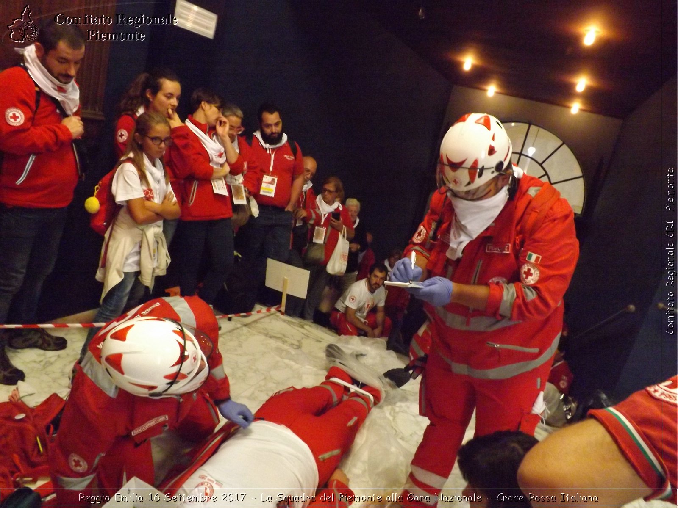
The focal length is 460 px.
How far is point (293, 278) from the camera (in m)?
3.068
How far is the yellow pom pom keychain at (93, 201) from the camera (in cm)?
210.0
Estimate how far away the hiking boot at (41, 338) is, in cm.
231.6
